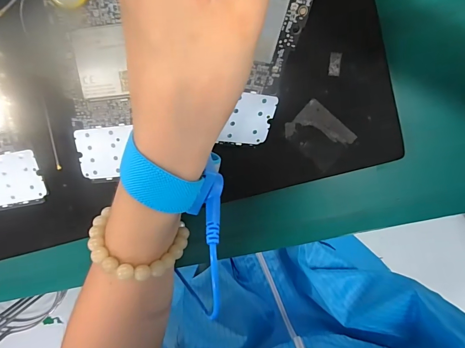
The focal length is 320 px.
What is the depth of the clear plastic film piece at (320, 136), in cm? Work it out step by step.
Edges: (297, 114), (341, 155)
True size ≈ 3.9 cm
Size in the image = sqrt((341 - 297)^2 + (155 - 114)^2) = 60 px
Depth = focal length * true size / size in the image = 320 * 3.9 / 60 = 20.8 cm
